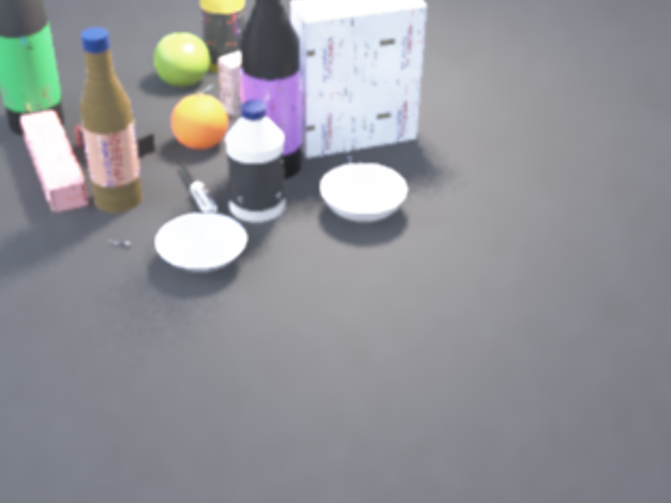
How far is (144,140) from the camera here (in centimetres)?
135.0

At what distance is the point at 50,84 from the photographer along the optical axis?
4.497 feet

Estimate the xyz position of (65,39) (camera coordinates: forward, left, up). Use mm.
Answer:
(1637, 441, 347)

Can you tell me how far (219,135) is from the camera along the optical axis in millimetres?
1359

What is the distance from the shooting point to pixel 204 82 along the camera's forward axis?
1.53 meters

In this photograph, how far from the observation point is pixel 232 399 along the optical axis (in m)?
1.01

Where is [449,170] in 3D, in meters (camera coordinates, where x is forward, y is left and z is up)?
(1.351, -0.155, 0.112)

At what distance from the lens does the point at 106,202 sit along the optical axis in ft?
4.11

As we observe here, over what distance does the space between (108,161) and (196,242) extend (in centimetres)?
14.6

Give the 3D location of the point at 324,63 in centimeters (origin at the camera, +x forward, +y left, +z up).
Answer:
(128.8, 1.4, 24.5)

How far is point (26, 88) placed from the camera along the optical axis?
1.35 metres

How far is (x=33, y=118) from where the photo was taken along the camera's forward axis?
1.37m

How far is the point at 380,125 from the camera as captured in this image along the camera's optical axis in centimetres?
137.8

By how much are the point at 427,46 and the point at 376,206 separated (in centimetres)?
48.0
